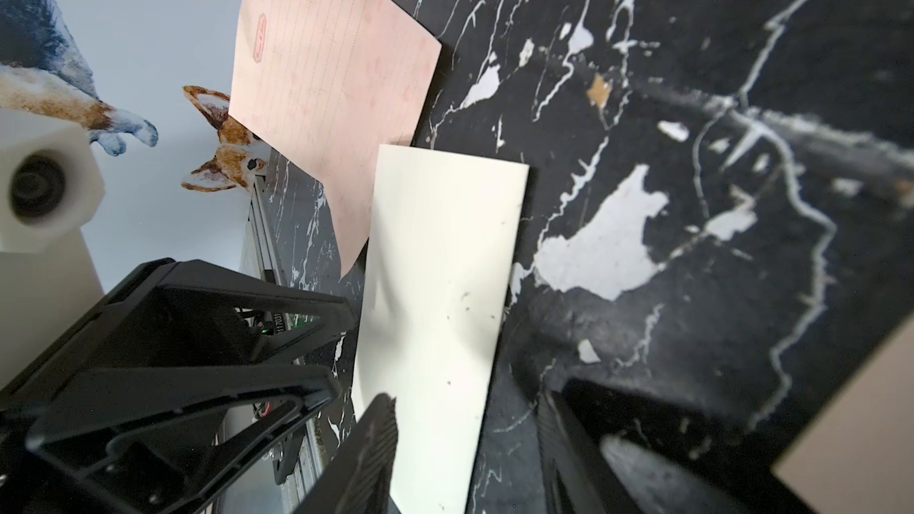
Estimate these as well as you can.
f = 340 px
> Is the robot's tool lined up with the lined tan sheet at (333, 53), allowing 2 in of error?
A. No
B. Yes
A
